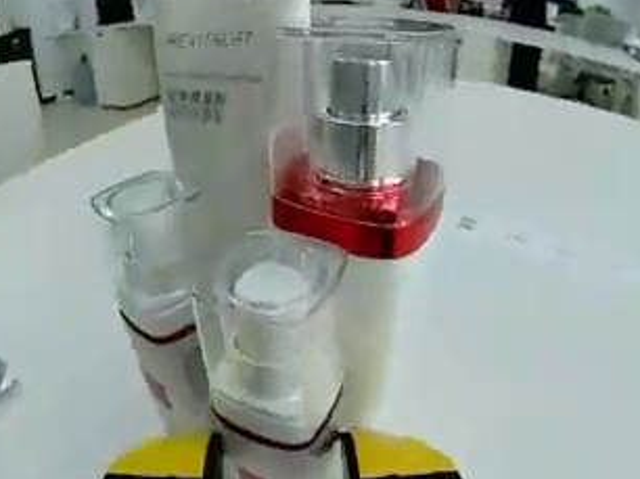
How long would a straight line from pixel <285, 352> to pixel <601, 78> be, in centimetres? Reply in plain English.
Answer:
In the real scene, pixel <285, 352> and pixel <601, 78> are separated by 397.3cm, point to point.
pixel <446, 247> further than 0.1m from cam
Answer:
Yep
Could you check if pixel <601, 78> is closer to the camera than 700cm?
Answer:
Yep
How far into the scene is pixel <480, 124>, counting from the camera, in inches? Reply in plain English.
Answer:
The distance between the lens and pixel <480, 124> is 21.9in.
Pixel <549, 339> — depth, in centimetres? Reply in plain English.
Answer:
The estimated depth of pixel <549, 339> from the camera is 22.7cm.
